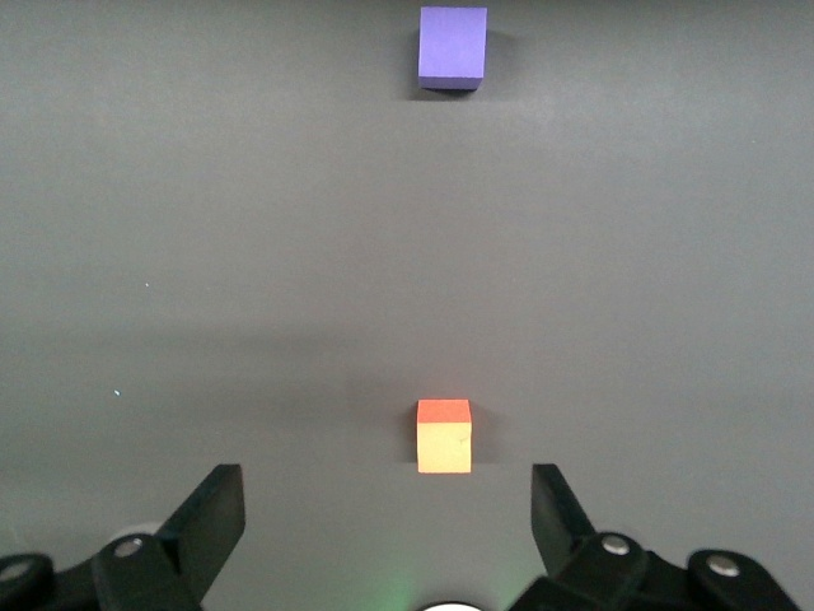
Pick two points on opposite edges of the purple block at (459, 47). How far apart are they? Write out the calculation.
Real span: about 6.0 cm
Opposite edges: (420, 46), (485, 49)
Apparent span = sqrt((485 - 420)^2 + (49 - 46)^2) = 65 px
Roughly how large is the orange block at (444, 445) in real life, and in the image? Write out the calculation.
Real span: about 8.2 cm
Opposite edges: (444, 400), (444, 472)
Apparent span = 472 - 400 = 72 px
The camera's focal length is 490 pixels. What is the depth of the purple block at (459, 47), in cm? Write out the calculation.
Distance from the camera = focal length * real span / apparent span = 490 * 6.0 / 65 = 45.2 cm
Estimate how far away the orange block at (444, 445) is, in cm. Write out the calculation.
Distance from the camera = focal length * real span / apparent span = 490 * 8.2 / 72 = 55.8 cm
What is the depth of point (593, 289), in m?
0.555
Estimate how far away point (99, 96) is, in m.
0.530
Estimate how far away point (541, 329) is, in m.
0.570
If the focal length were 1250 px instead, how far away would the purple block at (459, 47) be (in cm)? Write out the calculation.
Distance from the camera = focal length * real span / apparent span = 1250 * 6.0 / 65 = 115.4 cm
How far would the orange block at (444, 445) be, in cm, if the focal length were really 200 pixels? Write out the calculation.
Distance from the camera = focal length * real span / apparent span = 200 * 8.2 / 72 = 22.8 cm
